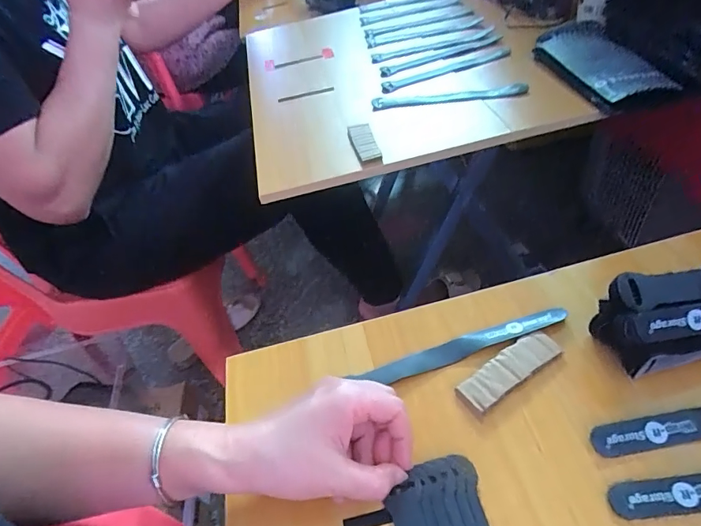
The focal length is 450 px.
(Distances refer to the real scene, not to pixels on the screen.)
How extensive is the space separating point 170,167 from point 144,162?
4.1cm

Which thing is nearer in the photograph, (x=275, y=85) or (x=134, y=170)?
(x=134, y=170)

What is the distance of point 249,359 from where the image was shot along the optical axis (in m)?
0.402

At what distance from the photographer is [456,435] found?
31.9cm

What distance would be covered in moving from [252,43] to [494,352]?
3.231 ft

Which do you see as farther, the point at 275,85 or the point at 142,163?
the point at 275,85

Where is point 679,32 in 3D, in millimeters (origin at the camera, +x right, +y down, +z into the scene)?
(458, -320, 627)

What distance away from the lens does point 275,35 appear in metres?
1.045

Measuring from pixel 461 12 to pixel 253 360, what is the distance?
918 mm

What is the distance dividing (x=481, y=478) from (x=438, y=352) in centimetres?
10.2

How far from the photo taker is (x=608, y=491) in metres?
0.277

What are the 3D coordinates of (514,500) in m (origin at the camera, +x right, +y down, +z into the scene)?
(0.100, 0.145, 0.276)

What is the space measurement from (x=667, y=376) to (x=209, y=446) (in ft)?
1.053

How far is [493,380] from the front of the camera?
336 millimetres

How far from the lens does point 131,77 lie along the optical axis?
78.9 centimetres

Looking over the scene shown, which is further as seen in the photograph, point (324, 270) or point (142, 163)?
point (324, 270)

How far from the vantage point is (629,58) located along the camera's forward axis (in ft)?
2.182

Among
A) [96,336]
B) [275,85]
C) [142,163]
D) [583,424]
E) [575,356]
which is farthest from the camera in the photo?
[96,336]

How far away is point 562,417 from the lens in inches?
12.37

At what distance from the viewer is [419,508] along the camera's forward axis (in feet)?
0.927

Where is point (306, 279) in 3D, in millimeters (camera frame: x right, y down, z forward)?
(-119, 44, 1223)

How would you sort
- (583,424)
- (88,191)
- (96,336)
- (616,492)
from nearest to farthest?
(616,492), (583,424), (88,191), (96,336)

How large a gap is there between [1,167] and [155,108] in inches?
13.34
